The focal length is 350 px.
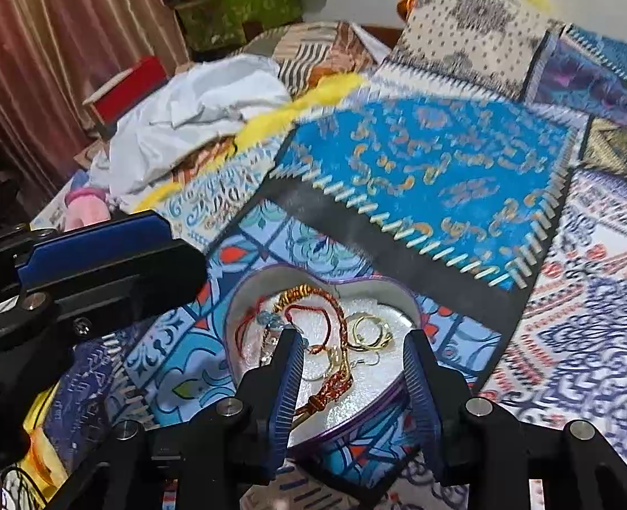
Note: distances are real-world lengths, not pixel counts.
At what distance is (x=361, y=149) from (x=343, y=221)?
0.220 feet

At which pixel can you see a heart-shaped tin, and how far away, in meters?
[269,283], 0.197 meters

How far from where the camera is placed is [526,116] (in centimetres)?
31.5

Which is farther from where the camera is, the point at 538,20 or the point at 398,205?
the point at 538,20

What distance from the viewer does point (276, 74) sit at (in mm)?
853

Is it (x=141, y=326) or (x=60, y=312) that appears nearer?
(x=60, y=312)

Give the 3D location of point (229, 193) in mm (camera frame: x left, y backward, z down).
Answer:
(77, -309, -55)

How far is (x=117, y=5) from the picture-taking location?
1152mm

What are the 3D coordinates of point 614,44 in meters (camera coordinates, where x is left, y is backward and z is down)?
(-0.582, -0.400, -0.425)

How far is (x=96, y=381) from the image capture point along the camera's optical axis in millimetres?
216

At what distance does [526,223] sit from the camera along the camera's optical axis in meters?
0.21

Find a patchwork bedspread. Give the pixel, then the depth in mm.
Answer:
[615, 334], 121 mm

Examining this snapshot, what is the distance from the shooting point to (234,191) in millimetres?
307

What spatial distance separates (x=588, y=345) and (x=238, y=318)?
0.18 metres

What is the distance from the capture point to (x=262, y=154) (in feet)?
0.99

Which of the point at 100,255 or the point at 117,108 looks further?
the point at 117,108

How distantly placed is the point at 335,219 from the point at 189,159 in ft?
1.59

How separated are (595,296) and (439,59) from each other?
43.5 cm

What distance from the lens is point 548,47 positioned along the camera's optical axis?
38.8 cm

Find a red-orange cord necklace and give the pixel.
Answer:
(344, 341)
